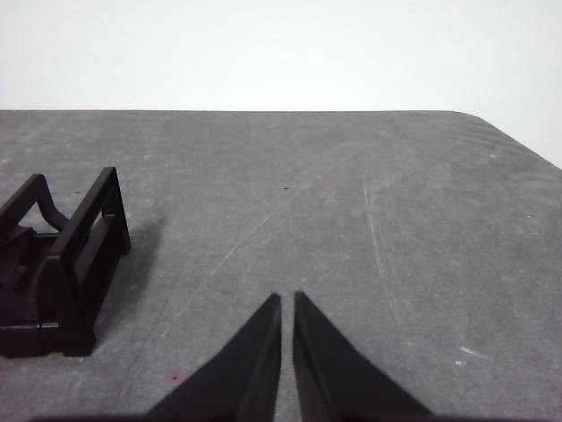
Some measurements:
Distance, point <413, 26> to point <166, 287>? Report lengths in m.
Around 0.588 m.
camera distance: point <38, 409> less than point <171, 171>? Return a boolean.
True
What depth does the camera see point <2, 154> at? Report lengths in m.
Around 0.517 m.
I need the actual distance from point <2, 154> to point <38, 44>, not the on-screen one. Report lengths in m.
Around 0.222 m.
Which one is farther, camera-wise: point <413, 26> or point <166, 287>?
Point <413, 26>.
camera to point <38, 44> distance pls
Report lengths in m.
Around 0.633 m.
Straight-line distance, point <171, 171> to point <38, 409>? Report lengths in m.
Around 0.309 m.
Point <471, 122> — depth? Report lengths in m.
Around 0.704 m.
